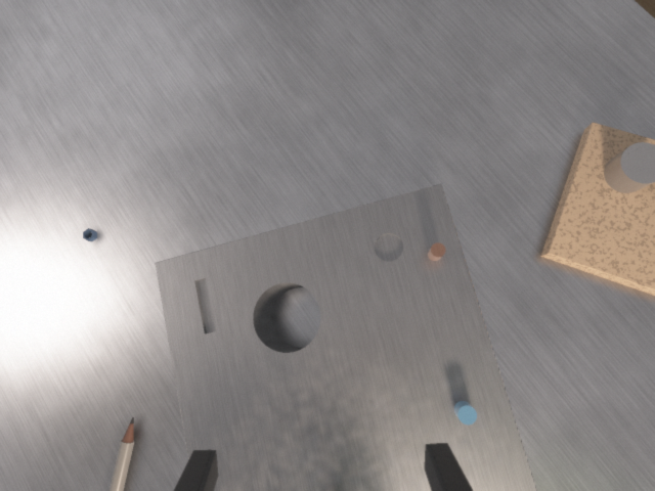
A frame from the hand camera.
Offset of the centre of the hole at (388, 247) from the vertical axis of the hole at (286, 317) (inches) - 3.2 inches
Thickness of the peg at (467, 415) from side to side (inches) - 0.4 inches
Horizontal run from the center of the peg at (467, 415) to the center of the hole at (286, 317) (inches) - 4.8 inches
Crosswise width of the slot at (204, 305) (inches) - 0.3 inches
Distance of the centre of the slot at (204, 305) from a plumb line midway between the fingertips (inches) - 4.5 inches
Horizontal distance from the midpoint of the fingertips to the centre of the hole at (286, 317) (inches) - 2.6 inches
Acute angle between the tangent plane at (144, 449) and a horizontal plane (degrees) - 0 degrees
